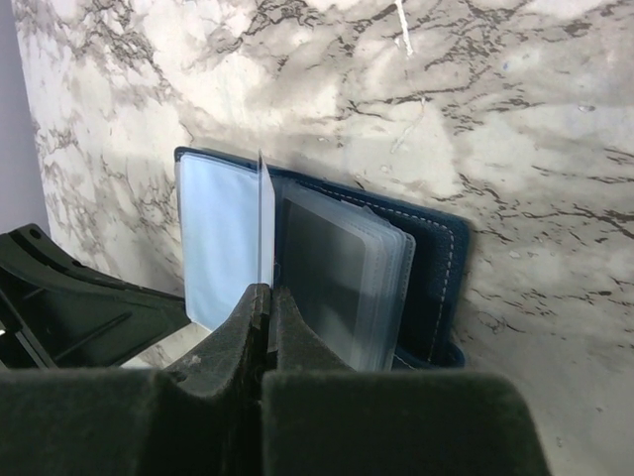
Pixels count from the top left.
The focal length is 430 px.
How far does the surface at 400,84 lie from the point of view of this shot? Estimated at 136 millimetres.
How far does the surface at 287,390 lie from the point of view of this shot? Estimated at 33 millimetres.
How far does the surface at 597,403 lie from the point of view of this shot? Estimated at 115 millimetres.
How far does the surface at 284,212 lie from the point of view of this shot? Estimated at 166 millimetres.
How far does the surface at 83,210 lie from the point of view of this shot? Estimated at 416 millimetres.
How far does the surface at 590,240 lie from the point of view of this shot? Estimated at 109 millimetres.
